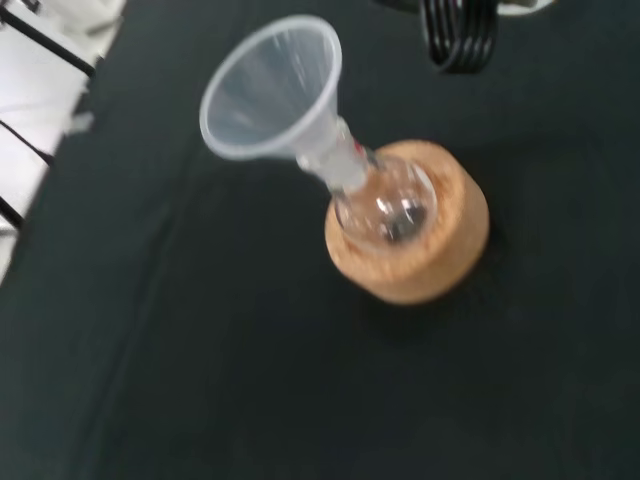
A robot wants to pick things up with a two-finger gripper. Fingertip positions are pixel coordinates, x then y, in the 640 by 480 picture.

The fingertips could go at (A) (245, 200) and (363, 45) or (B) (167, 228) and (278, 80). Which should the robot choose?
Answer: A

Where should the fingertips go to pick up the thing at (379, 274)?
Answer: [[238, 201], [375, 43]]

